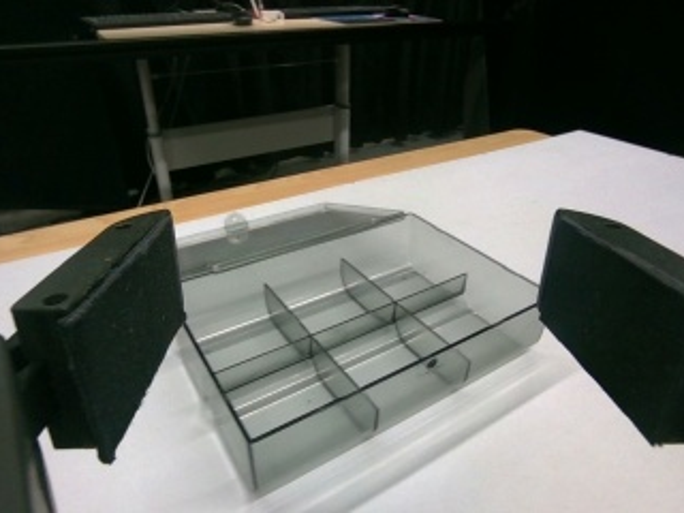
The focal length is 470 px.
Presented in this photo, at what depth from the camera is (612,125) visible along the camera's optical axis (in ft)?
3.359

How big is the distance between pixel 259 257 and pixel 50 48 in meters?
0.995

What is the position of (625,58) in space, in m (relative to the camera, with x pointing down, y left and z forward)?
(-0.407, -0.581, 0.964)

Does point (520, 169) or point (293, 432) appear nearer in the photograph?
point (293, 432)

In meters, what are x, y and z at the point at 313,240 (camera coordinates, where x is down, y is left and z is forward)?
(-0.011, 0.020, 0.313)

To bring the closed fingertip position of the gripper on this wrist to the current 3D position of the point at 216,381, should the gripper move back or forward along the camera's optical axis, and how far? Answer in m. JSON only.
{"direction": "forward", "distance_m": 0.092}

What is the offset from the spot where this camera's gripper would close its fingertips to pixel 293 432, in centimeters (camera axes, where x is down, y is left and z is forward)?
(7.5, 2.1, 7.8)

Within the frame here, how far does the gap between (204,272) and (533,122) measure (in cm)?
125.8

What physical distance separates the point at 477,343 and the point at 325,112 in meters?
1.905

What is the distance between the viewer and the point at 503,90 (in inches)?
55.59

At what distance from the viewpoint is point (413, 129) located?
2726 millimetres

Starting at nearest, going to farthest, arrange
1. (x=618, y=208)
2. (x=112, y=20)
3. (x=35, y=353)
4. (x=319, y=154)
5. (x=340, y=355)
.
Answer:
1. (x=35, y=353)
2. (x=340, y=355)
3. (x=618, y=208)
4. (x=112, y=20)
5. (x=319, y=154)

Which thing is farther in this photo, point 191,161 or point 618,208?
point 191,161

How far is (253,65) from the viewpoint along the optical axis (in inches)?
83.59

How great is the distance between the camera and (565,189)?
0.502 metres

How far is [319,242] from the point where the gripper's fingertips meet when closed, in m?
0.205

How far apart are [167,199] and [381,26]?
1.008 meters

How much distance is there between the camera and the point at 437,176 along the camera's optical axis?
53.2cm

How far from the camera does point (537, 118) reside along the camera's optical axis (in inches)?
50.31

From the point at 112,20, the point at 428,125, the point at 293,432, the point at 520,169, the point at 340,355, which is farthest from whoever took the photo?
the point at 428,125

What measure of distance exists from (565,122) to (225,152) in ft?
4.204

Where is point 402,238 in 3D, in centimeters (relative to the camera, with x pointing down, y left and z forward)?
(-1.4, -4.5, 35.0)

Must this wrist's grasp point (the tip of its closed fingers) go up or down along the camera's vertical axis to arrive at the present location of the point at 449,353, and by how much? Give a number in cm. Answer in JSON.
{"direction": "down", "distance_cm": 5.1}

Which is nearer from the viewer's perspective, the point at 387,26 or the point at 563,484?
the point at 563,484

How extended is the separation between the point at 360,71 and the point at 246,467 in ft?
8.106

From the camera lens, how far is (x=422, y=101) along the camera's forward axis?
2.658 meters

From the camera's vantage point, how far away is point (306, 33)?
3.958 ft
